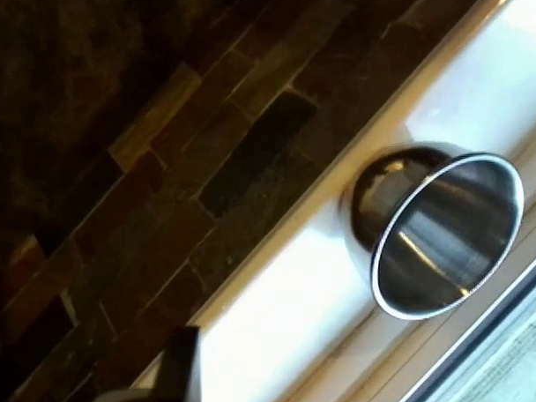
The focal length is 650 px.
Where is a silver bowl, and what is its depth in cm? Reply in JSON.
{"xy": [413, 240], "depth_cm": 36.3}
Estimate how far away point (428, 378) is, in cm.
39.7
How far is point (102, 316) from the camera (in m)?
0.45
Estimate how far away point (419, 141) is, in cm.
34.3
